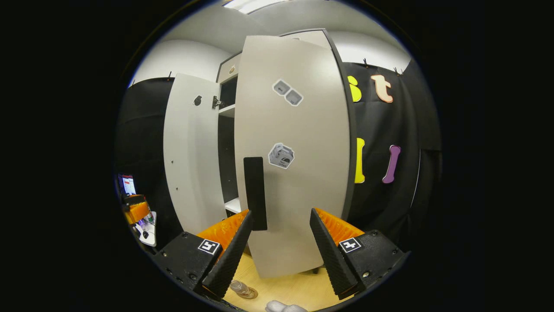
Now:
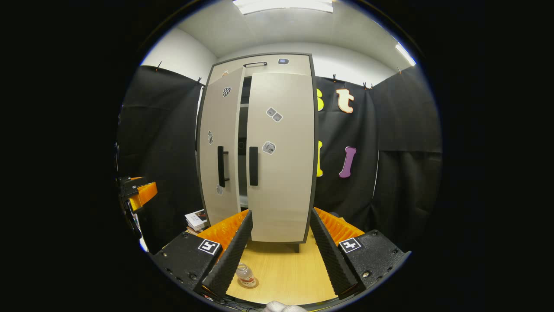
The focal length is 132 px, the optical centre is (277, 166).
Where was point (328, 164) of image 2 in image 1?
[370, 167]
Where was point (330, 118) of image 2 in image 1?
[371, 110]
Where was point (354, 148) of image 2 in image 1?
[399, 147]
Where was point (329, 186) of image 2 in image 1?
[370, 194]
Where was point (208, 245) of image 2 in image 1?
on the gripper
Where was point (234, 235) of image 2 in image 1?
on the gripper
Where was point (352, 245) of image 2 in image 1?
on the gripper
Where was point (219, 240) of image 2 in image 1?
on the gripper
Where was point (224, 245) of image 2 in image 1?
on the gripper
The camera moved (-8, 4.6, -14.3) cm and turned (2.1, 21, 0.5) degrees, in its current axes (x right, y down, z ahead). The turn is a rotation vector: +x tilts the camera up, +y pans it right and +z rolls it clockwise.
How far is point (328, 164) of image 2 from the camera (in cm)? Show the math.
Match in image 1: (370, 167)
Lens distortion: too large to triangulate
Estimated depth: about 102.2 cm
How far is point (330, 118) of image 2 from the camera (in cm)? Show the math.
Match in image 1: (371, 110)
Lens distortion: too large to triangulate
Estimated depth: about 97.5 cm
